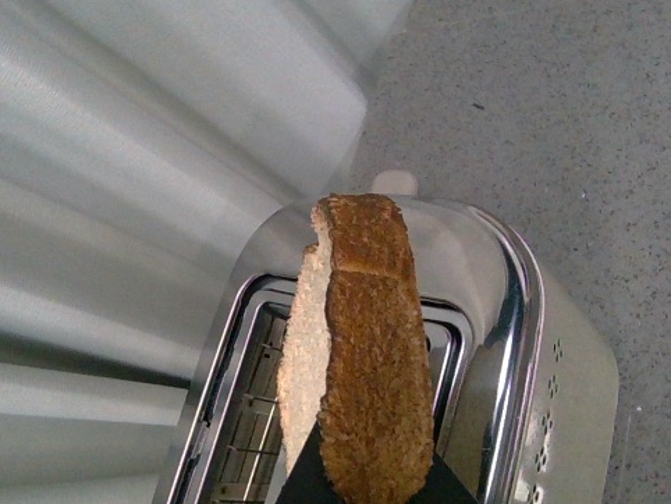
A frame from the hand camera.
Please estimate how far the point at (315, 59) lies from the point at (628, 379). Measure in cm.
32.7 cm
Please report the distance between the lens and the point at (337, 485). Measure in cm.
7.1 cm
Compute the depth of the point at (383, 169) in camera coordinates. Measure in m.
0.495 m
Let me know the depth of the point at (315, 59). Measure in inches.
18.2 in
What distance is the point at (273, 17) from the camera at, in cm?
42.3 cm
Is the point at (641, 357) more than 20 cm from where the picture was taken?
yes
